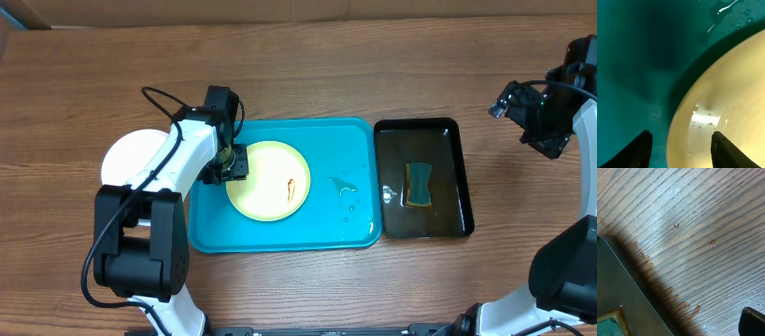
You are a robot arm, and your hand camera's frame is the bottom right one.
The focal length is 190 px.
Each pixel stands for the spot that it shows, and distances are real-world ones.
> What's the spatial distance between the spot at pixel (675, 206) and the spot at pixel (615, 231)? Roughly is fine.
87 mm
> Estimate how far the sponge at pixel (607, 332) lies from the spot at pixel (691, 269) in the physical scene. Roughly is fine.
148 mm
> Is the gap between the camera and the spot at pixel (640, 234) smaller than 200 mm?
no
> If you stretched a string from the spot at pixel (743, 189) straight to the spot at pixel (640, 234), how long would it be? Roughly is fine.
133 mm
